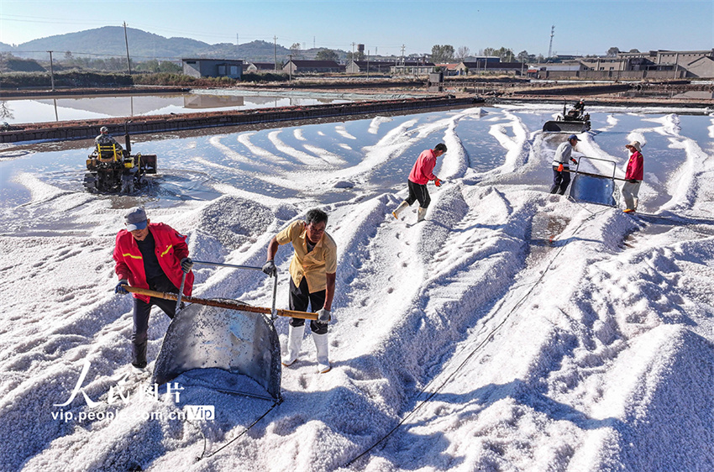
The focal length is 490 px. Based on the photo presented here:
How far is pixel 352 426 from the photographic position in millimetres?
3514

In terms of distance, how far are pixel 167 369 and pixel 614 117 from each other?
27433 millimetres

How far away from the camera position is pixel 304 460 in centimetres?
312

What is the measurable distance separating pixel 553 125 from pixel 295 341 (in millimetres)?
18526

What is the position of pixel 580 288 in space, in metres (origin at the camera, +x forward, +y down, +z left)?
(5.53, 0.60, -2.54)

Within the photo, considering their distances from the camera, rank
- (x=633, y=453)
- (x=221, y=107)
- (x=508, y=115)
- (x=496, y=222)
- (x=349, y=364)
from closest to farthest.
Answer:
1. (x=633, y=453)
2. (x=349, y=364)
3. (x=496, y=222)
4. (x=508, y=115)
5. (x=221, y=107)

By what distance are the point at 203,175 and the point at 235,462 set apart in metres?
10.4

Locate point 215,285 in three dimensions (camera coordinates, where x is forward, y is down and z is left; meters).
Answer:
(5.86, 0.60, 1.70)

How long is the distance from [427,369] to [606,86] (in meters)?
52.8

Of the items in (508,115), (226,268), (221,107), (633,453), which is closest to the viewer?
(633,453)

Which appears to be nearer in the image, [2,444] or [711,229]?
[2,444]

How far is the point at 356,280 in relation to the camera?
20.2ft

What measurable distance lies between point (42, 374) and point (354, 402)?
2.49m

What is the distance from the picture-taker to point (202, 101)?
1394 inches

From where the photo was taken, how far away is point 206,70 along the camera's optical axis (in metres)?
58.4

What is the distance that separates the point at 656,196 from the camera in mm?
10750

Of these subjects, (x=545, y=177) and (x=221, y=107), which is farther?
(x=221, y=107)

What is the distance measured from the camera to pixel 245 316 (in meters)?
3.87

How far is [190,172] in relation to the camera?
1285 centimetres

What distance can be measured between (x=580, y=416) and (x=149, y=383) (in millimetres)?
3332

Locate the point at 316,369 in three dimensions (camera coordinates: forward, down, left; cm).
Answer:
(425, 117, 36)

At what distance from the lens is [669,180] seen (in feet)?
39.9

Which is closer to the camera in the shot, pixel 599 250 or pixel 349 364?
pixel 349 364
